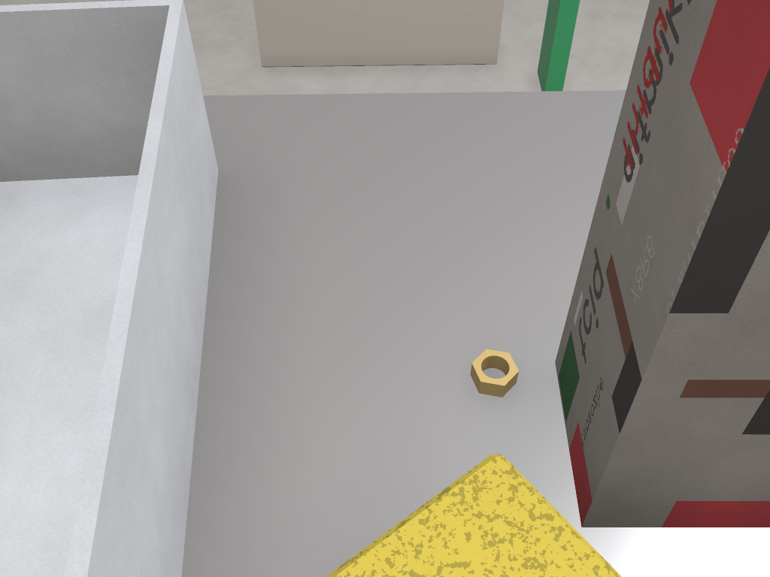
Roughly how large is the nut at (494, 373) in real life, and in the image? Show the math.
True size ≈ 1.4 cm
Edges: (470, 369), (516, 377)
Size in pixels = √((516 − 470)² + (377 − 369)²) = 47 px
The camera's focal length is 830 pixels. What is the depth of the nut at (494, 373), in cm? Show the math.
Depth = focal length × true size / size in pixels = 830 × 1.4 / 47 = 24.7 cm
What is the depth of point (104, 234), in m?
0.304
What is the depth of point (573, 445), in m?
0.242
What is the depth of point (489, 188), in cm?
32.4
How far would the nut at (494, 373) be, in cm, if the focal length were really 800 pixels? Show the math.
Depth = focal length × true size / size in pixels = 800 × 1.4 / 47 = 23.8 cm
